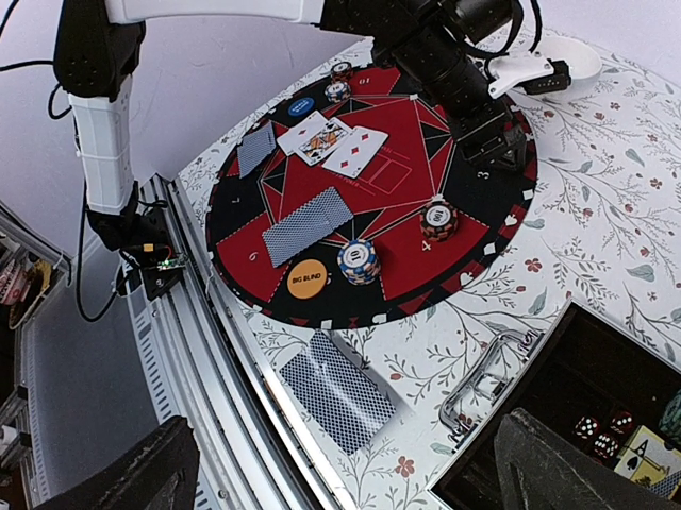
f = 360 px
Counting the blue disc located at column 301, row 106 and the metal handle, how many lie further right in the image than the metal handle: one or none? none
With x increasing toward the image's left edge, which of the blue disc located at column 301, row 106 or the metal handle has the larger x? the blue disc
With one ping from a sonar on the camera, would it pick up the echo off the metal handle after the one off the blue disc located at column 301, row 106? no
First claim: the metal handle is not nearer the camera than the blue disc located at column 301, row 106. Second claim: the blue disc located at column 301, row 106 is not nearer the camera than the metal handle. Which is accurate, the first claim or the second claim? the second claim
